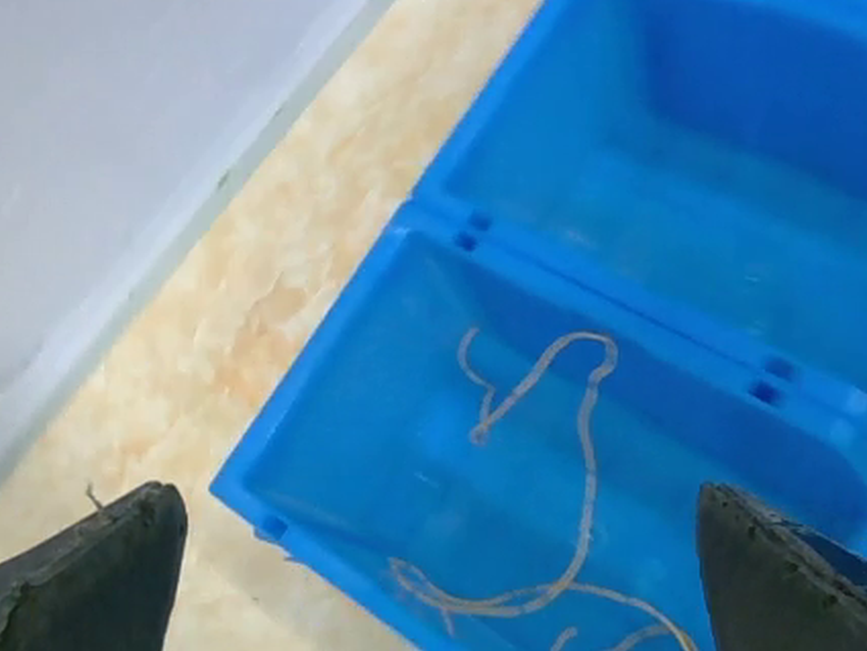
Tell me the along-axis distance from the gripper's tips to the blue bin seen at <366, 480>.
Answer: Close to 17.6 cm.
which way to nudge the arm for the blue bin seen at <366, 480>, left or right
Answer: Left for the blue bin seen at <366, 480>.
